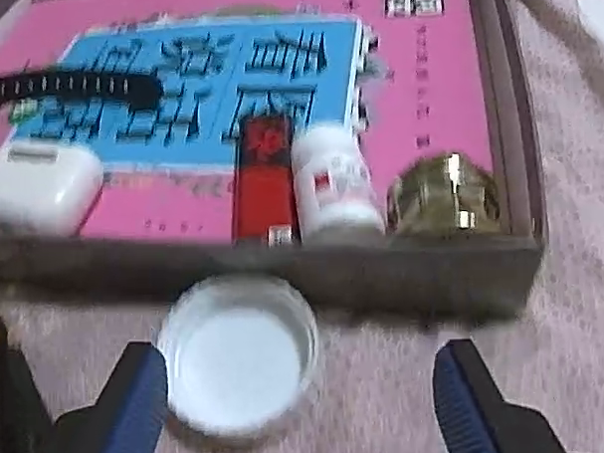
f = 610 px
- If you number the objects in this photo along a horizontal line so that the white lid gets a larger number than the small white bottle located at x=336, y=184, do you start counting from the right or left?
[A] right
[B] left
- A
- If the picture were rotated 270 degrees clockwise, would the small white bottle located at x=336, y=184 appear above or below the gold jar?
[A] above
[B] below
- B
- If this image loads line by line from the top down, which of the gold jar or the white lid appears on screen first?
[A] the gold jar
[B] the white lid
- A
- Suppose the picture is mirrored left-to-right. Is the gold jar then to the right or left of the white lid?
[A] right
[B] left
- B
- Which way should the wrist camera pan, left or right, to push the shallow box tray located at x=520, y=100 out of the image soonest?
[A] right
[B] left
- B
